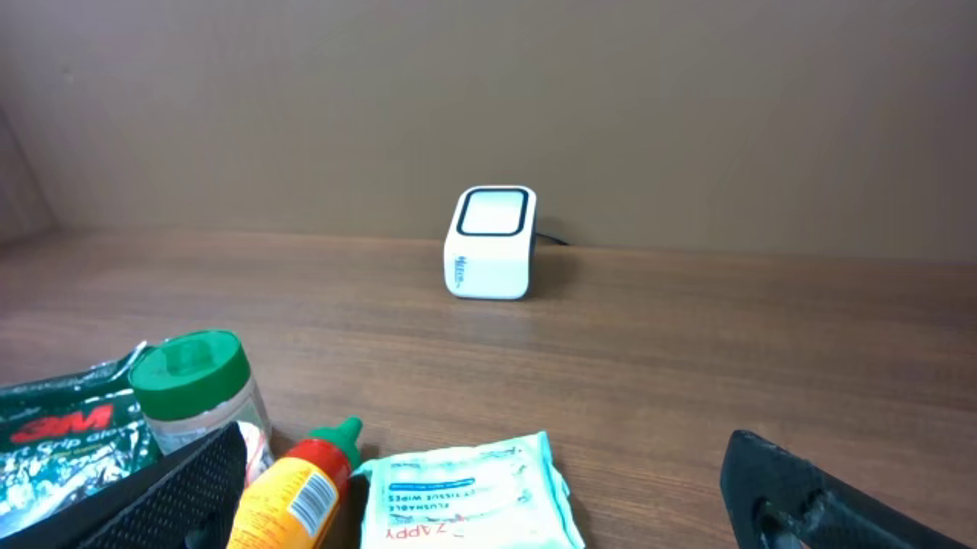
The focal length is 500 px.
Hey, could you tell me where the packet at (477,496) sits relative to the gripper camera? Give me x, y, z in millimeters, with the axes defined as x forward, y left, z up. (274, 4, -124)
